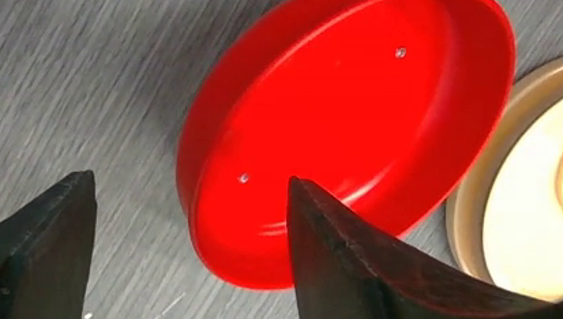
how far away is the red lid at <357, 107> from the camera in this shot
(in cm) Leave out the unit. 20.1
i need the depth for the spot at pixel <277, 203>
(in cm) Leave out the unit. 20.4
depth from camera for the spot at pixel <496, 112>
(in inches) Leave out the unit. 7.9
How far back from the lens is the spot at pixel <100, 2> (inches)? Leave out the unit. 6.9
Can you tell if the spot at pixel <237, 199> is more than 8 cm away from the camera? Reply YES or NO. YES
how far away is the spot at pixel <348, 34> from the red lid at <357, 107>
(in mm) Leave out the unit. 31
